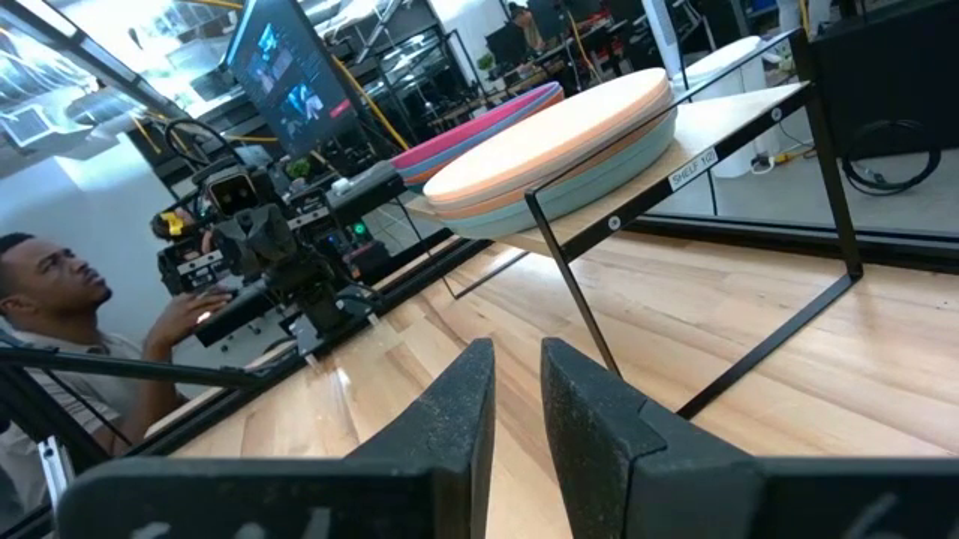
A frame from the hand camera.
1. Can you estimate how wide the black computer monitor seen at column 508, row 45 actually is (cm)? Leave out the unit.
30.3
